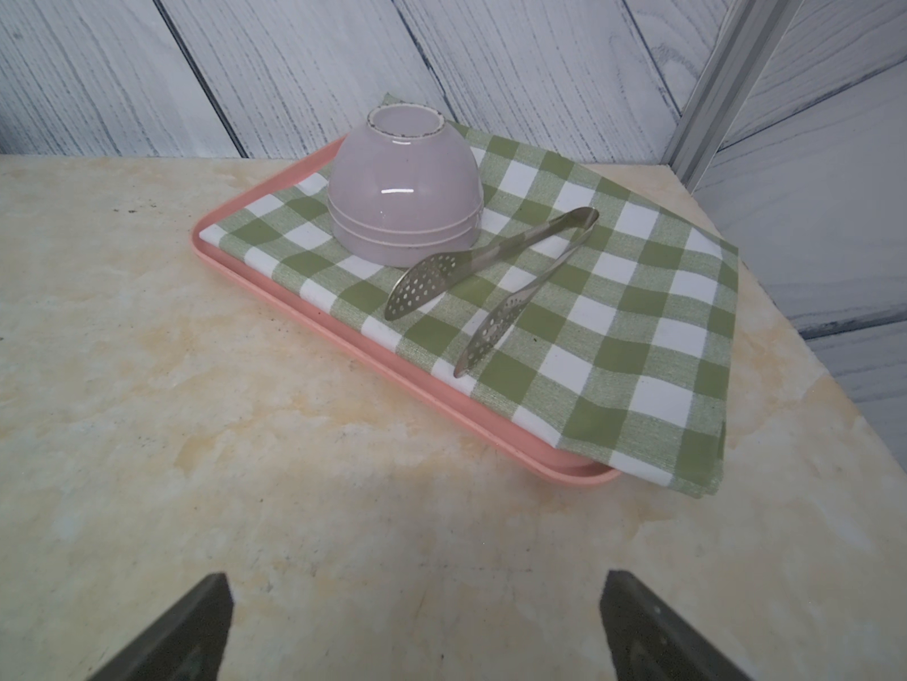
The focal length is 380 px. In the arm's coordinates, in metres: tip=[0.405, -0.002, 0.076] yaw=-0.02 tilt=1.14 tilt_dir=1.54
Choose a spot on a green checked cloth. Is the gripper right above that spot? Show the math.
Green checked cloth: pixel (619, 330)
Spot straight below the gripper: (418, 613)
Gap right in the picture ~ 0.108 m
Gap up in the picture ~ 0.123 m
Picture right, in the arm's axes = (cos(yaw), sin(yaw)) = (cos(-0.02), sin(-0.02)) = (1.000, -0.020)
Picture up, in the arm's axes = (-sin(yaw), cos(yaw)) = (0.020, 1.000)
Move = gap right * picture right + gap up * picture up = 0.108 * (1.000, -0.020) + 0.123 * (0.020, 1.000) = (0.110, 0.121) m
Goal = tip + move = (0.405, -0.002) + (0.110, 0.121) = (0.515, 0.119) m
Length of the move = sqrt(0.110**2 + 0.121**2) = 0.164 m
Lined up (within 0.02 m)? 0.164 >= 0.02, so no
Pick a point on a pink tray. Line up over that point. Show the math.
Pink tray: pixel (295, 307)
Spot straight below the gripper: (418, 613)
Gap right in the picture ~ -0.078 m
Gap up in the picture ~ 0.146 m
Picture right, in the arm's axes = (cos(yaw), sin(yaw)) = (cos(-0.02), sin(-0.02)) = (1.000, -0.020)
Picture up, in the arm's axes = (-sin(yaw), cos(yaw)) = (0.020, 1.000)
Move = gap right * picture right + gap up * picture up = -0.078 * (1.000, -0.020) + 0.146 * (0.020, 1.000) = (-0.075, 0.148) m
Goal = tip + move = (0.405, -0.002) + (-0.075, 0.148) = (0.330, 0.146) m
Length of the move = sqrt((-0.075)**2 + 0.148**2) = 0.166 m
Already lined up (within 0.02 m)? 0.166 >= 0.02, so no
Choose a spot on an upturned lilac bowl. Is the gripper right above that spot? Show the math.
Upturned lilac bowl: pixel (405, 188)
Spot straight below the gripper: (418, 613)
Gap right in the picture ~ -0.012 m
Gap up in the picture ~ 0.176 m
Picture right, in the arm's axes = (cos(yaw), sin(yaw)) = (cos(-0.02), sin(-0.02)) = (1.000, -0.020)
Picture up, in the arm's axes = (-sin(yaw), cos(yaw)) = (0.020, 1.000)
Move = gap right * picture right + gap up * picture up = -0.012 * (1.000, -0.020) + 0.176 * (0.020, 1.000) = (-0.008, 0.176) m
Goal = tip + move = (0.405, -0.002) + (-0.008, 0.176) = (0.397, 0.174) m
Length of the move = sqrt((-0.008)**2 + 0.176**2) = 0.176 m
Lined up (within 0.02 m)? 0.176 >= 0.02, so no
